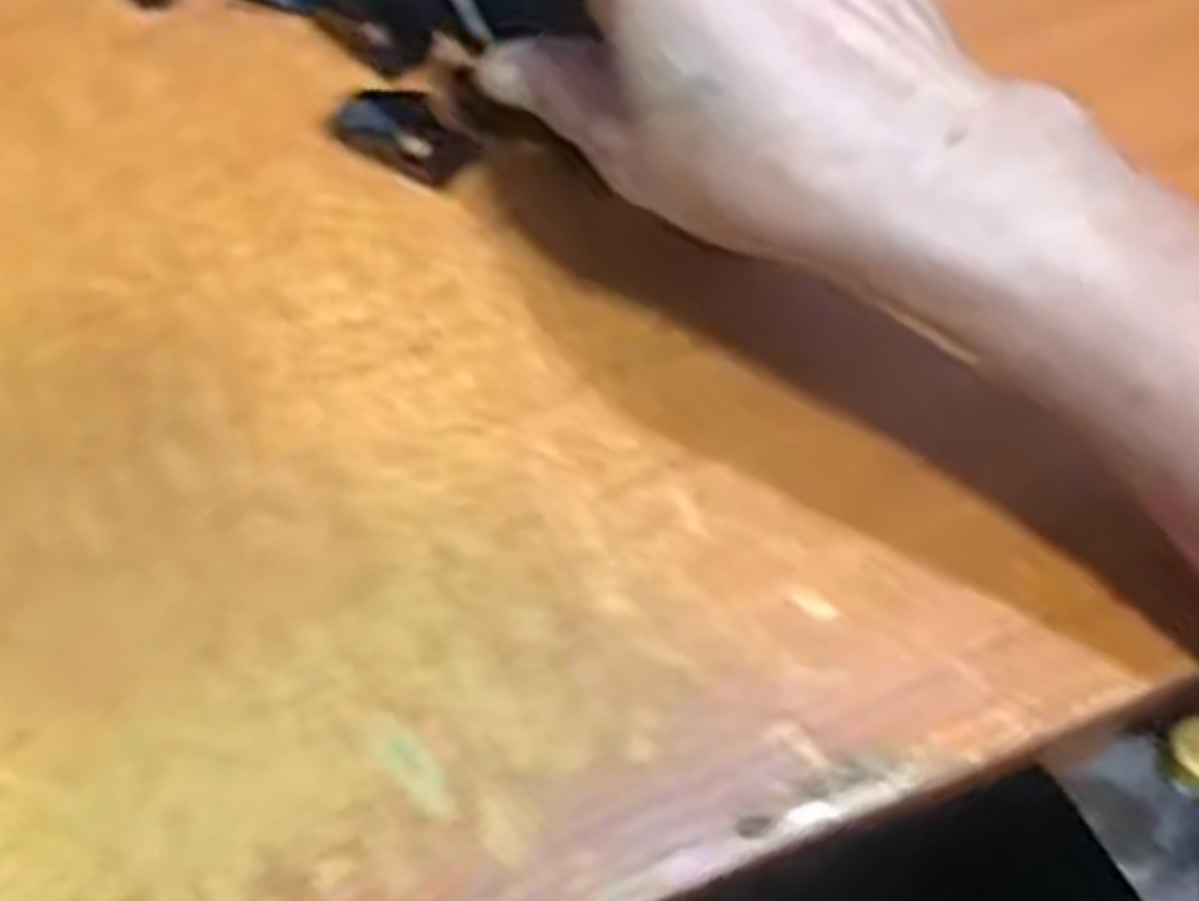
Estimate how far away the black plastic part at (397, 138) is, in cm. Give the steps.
Edge pixels: (344, 100), (476, 162)
True span ≈ 4.1 cm
Span in the image = sqrt((476 - 344)^2 + (162 - 100)^2) = 146 px
Focal length ≈ 1540 px
Depth = focal length * true span / span in the image = 1540 * 4.1 / 146 = 43.2 cm
